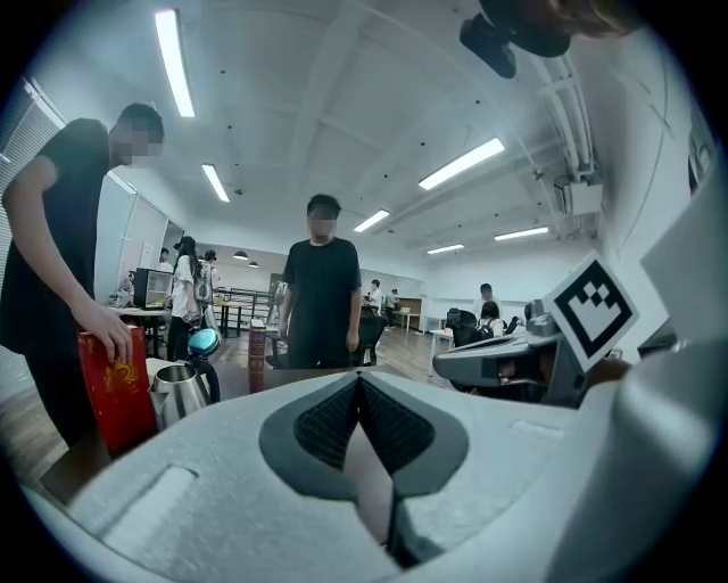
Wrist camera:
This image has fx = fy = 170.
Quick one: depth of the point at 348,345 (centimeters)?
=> roughly 107.4 cm
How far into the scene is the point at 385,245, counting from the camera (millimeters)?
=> roughly 5971 mm
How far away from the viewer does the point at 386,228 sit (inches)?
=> roughly 207.8 in
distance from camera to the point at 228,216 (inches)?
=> roughly 149.9 in
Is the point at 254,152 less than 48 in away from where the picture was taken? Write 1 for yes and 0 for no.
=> 0
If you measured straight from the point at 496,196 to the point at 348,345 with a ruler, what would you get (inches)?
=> roughly 164.5 in
